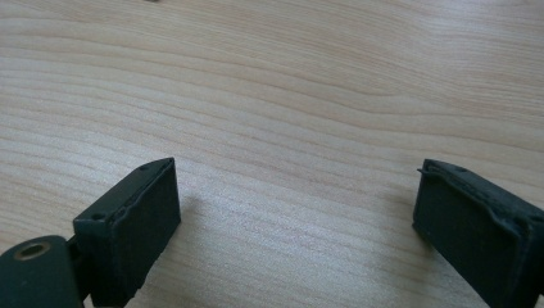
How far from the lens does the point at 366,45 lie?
0.460ft

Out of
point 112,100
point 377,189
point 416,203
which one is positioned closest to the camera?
point 416,203

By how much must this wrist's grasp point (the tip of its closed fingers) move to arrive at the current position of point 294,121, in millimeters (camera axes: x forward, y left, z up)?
(8, -1, 20)

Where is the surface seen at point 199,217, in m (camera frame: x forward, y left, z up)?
(0.102, 0.026, -0.023)

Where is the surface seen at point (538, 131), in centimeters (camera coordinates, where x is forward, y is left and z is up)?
(11.7, -11.3, 0.9)

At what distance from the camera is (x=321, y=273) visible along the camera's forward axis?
0.306 feet

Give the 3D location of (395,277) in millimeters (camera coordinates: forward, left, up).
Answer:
(92, -41, -41)

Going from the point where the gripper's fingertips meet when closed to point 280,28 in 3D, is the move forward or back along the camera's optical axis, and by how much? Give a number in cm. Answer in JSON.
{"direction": "forward", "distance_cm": 3.4}

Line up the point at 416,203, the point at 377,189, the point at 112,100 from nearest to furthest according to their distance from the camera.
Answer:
the point at 416,203, the point at 377,189, the point at 112,100

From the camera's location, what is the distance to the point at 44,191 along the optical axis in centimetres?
10.7

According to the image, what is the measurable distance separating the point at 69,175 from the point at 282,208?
85 millimetres

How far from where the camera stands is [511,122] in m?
0.119

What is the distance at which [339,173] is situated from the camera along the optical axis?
109mm

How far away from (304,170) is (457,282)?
0.063 metres

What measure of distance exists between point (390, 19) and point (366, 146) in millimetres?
81

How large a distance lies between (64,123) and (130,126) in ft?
0.095

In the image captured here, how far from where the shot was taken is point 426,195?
0.080 meters

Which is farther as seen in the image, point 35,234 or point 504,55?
point 504,55

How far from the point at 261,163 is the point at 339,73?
5.9 cm

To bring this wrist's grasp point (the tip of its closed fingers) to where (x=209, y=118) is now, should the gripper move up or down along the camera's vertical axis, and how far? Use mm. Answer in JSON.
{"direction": "up", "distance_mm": 22}

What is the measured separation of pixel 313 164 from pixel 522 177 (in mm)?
82

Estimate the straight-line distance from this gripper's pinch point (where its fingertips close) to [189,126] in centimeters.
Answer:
4.8

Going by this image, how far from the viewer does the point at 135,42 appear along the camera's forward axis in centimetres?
14.3

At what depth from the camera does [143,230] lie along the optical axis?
0.067 m

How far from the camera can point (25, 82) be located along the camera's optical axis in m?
0.131

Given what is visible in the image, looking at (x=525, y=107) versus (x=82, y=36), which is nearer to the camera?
(x=525, y=107)

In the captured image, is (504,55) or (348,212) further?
(504,55)
